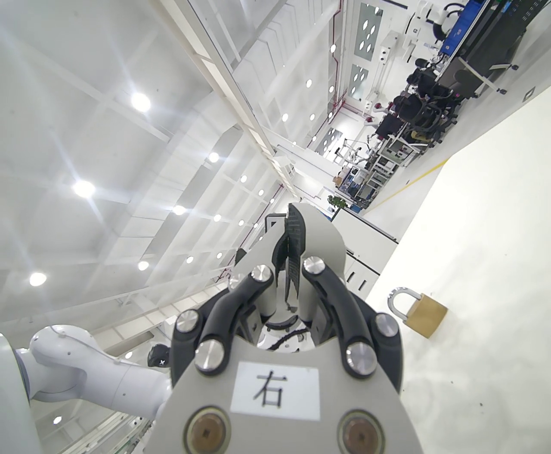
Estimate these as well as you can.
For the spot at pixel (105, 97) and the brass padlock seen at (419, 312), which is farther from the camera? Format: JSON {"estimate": "spot at pixel (105, 97)"}
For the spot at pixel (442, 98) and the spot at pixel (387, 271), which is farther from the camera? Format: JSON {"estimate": "spot at pixel (442, 98)"}
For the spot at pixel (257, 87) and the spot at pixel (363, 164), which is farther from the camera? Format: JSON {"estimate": "spot at pixel (363, 164)"}
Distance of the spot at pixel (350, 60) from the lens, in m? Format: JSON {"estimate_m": 5.92}
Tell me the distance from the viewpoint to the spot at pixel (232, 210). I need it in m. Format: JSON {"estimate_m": 5.64}
